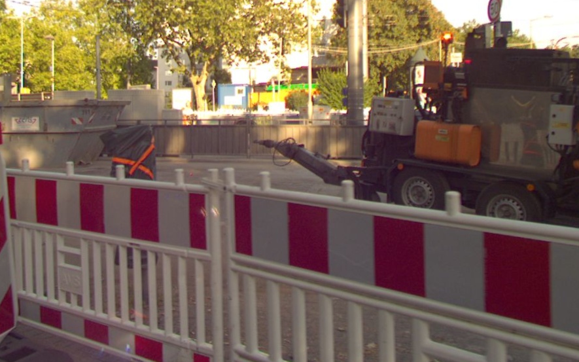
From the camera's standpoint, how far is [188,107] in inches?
1288

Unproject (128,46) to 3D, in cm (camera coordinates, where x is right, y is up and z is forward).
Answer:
(-1152, 926, 4498)

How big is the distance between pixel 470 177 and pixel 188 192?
15.2 feet

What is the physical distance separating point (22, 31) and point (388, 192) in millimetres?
65675

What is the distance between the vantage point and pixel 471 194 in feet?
24.2

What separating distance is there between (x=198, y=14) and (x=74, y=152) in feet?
98.5

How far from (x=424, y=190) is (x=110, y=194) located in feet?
16.9

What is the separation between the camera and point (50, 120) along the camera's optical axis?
46.1 ft

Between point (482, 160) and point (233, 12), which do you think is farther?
point (233, 12)

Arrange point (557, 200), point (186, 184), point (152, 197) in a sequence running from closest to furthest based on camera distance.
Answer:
1. point (557, 200)
2. point (152, 197)
3. point (186, 184)

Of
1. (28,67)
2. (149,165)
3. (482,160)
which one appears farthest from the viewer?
(28,67)

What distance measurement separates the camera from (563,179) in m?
6.87

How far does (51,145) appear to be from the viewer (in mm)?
14135

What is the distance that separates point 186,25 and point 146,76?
25.8 m

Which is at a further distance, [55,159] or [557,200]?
[55,159]

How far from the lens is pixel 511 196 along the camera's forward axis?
688 centimetres

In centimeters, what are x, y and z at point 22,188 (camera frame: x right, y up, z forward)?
(-471, -15, 1115)

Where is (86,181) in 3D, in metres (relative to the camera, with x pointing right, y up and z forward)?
(-3.78, -0.03, 11.88)

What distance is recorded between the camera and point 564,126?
21.2ft

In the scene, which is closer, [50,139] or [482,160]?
[482,160]

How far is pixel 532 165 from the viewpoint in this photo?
7019mm

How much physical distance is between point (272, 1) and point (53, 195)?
39.2 m

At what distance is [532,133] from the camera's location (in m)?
6.99
